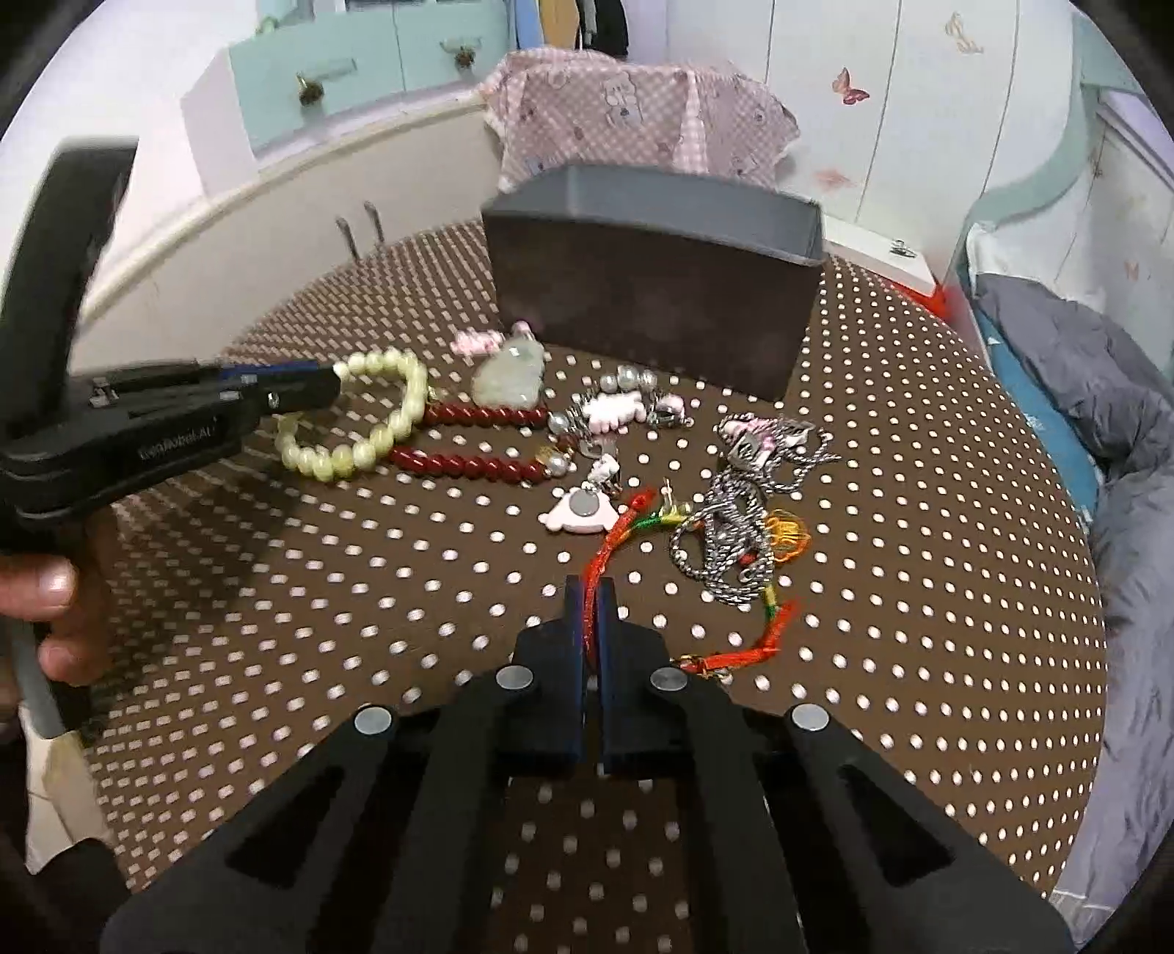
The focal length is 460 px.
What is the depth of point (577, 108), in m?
0.734
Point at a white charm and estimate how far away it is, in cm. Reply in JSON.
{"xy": [580, 511], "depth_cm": 14.5}
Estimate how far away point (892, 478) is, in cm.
15.5
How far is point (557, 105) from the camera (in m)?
0.743
